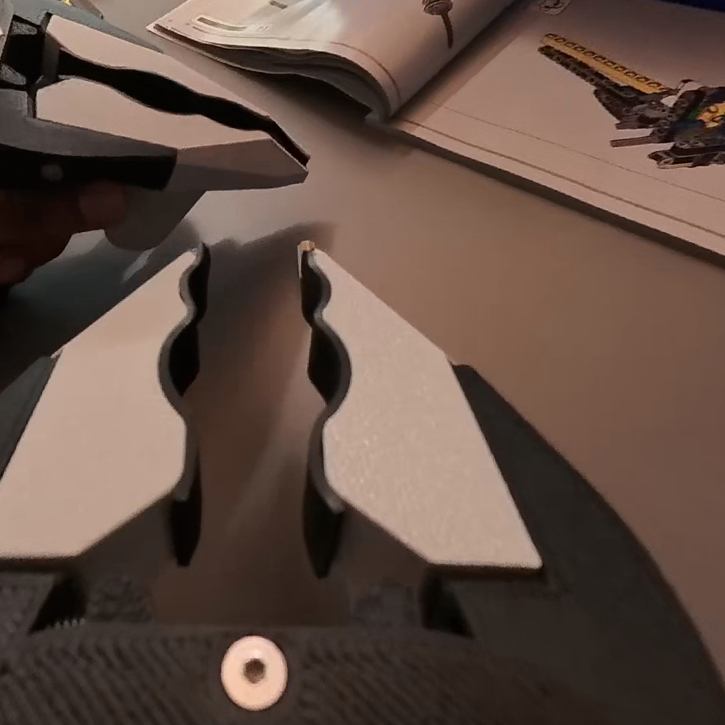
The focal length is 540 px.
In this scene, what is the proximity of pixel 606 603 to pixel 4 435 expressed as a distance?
0.260 ft

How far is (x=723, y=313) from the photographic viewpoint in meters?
0.188

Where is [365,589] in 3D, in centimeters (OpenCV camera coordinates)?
(-0.1, 3.0, 8.0)

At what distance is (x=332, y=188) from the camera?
0.734 feet

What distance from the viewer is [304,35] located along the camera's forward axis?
0.236 m

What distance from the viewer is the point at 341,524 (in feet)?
0.246

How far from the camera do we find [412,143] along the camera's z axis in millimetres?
233

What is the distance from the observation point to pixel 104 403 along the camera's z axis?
79 mm

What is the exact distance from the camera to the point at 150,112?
0.153m

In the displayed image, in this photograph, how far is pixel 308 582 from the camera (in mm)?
157

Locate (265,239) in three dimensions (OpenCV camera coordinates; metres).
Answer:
(-0.042, -0.052, 0.213)

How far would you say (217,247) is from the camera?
213 mm

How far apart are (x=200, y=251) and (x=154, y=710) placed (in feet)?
0.318

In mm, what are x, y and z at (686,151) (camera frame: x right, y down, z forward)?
(114, -80, 217)
